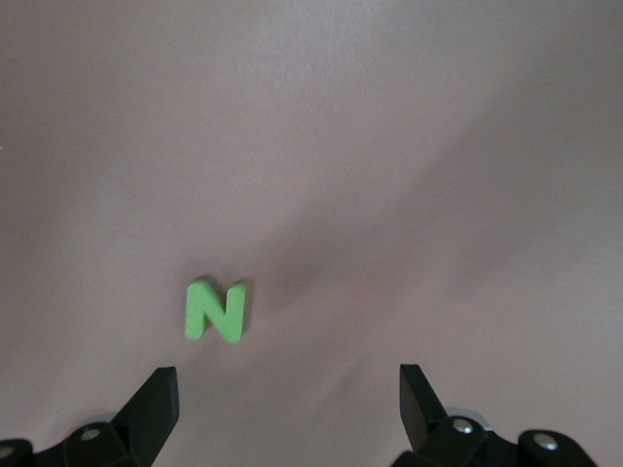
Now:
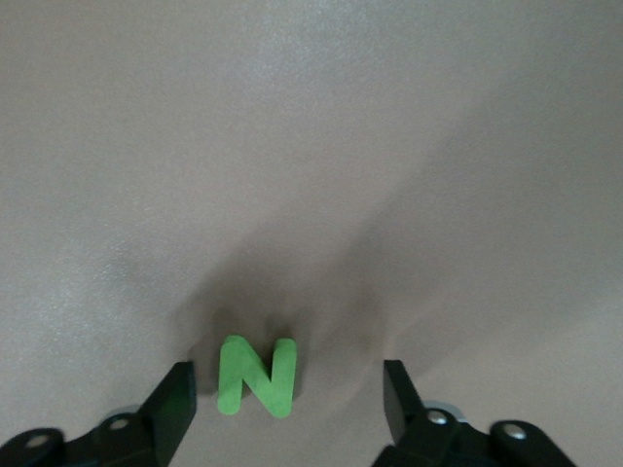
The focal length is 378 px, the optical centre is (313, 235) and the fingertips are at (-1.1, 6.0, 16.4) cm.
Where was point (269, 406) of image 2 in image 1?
[224, 332]
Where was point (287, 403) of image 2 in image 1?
[238, 330]
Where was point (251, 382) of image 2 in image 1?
[210, 315]
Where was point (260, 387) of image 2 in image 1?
[217, 319]
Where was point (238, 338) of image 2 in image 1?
[200, 282]
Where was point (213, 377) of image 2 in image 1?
[182, 311]
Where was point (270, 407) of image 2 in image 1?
[225, 333]
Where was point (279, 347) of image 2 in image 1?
[232, 291]
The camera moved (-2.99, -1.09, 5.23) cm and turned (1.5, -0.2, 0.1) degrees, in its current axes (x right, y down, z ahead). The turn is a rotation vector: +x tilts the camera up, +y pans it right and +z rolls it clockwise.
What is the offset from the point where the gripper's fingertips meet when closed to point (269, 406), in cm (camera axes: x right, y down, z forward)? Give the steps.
Same point in image 1: (224, 332)
Lens distortion: small
Without the rotation = (224, 332) rotated by (-1.5, 0.2, -0.1) degrees = (225, 343)
Shift in y = 343 - 406 = -63 px
Pixels from centre = 343 - 235 = 108 px
Depth = (focal length * move down - pixels from centre * move ahead) / shift = (378 * (-1.09) - 108 * 5.23) / (-63) = (-412.02 - 564.84) / (-63) = -976.86 / (-63) = 15.5 cm
Right of the camera = (x - centre x) * depth / focal length = (269 - 313) * 15.5 / 378 = -1.8 cm
Down from the camera = (y - centre y) * depth / focal length = (406 - 235) * 15.5 / 378 = 7.0 cm
From the fingertips = (right, down, depth) - fingertips = (-1.8, 7.0, 15.5) - (-1.1, 6.0, 16.4) = (-0.7, 1.0, -0.9) cm
Between the fingers? yes
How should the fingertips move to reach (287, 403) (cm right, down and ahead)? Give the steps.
Same point in image 1: (238, 330)
Lens distortion: small
Without the rotation = (238, 330) rotated by (-1.5, 0.2, -0.1) degrees = (239, 341)
Shift in y = 341 - 403 = -62 px
Pixels from centre = 341 - 235 = 106 px
Depth = (focal length * move down - pixels from centre * move ahead) / shift = (378 * (-1.09) - 106 * 5.23) / (-62) = (-412.02 - 554.38) / (-62) = -966.4 / (-62) = 15.6 cm
Right of the camera = (x - centre x) * depth / focal length = (287 - 313) * 15.6 / 378 = -1.1 cm
Down from the camera = (y - centre y) * depth / focal length = (403 - 235) * 15.6 / 378 = 6.9 cm
From the fingertips = (right, down, depth) - fingertips = (-1.1, 6.9, 15.6) - (-1.1, 6.0, 16.4) = (0.0, 0.9, -0.8) cm
Between the fingers? yes
